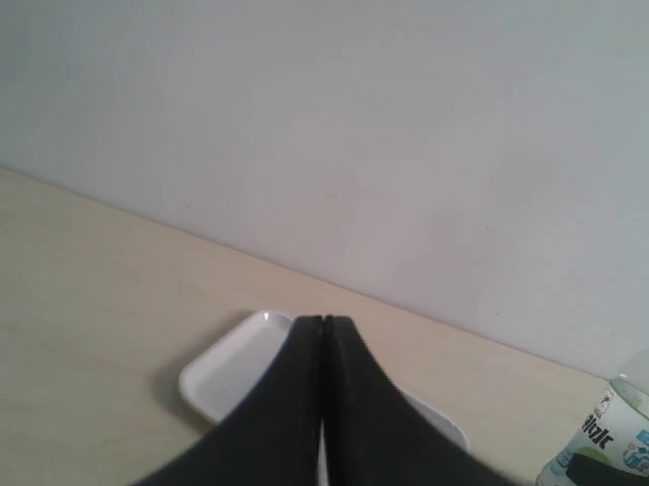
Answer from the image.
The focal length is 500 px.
For the gripper to line itself up with the white tray at <215, 382>, does it need to move left or right?
A. right B. left
B
Tell me: right or left, which direction moves the gripper toward the bottle at <611, 435>?
A. left B. right
B
Would the fingertips move past the white tray at <215, 382> with the gripper advancing 0.2 m?
A. No B. Yes
A
Does the gripper overshoot the bottle at <611, 435> with its fingertips when it advances 0.5 m in its pointing direction?
A. No B. Yes
B
